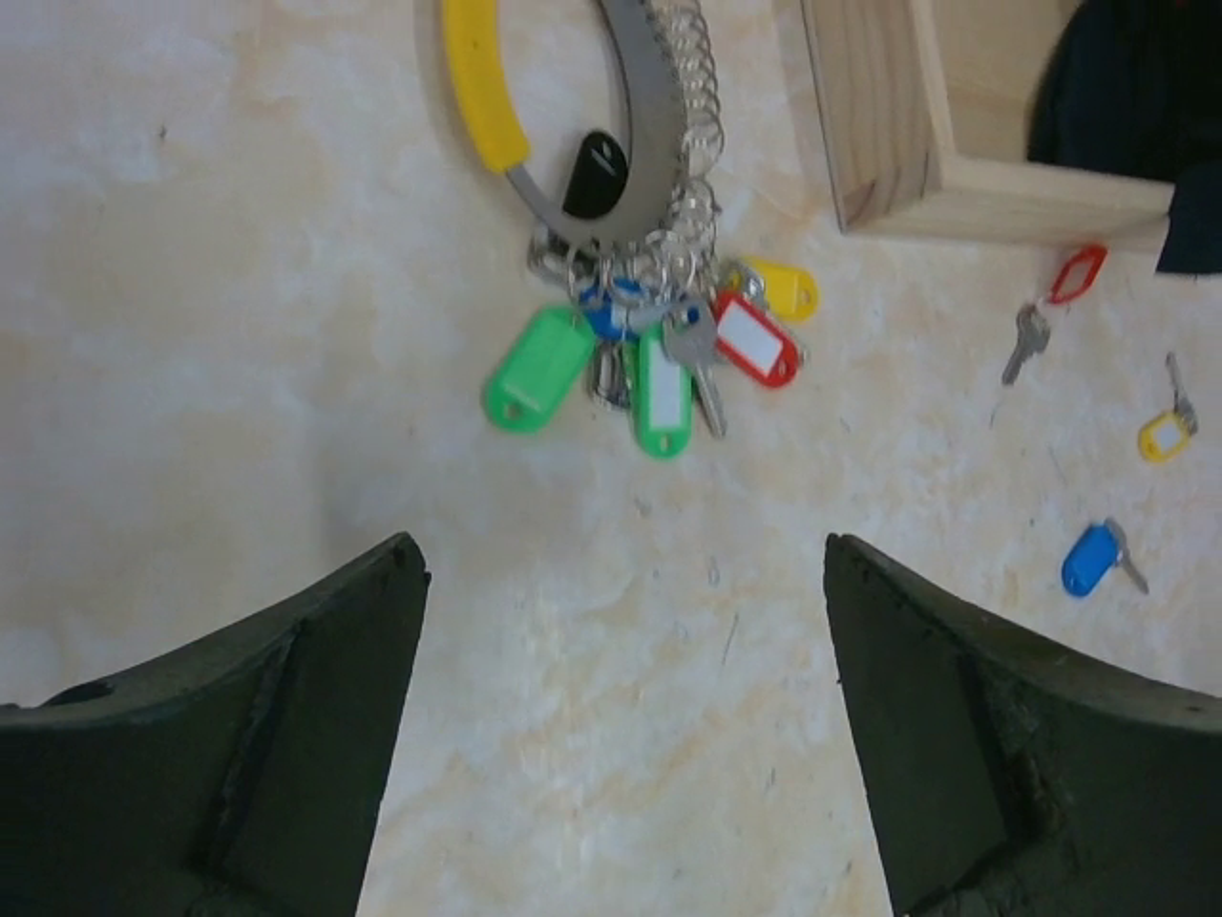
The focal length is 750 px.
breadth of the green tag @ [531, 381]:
2.2cm
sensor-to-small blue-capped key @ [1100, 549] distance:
38.4cm
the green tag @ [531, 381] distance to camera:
23.8cm
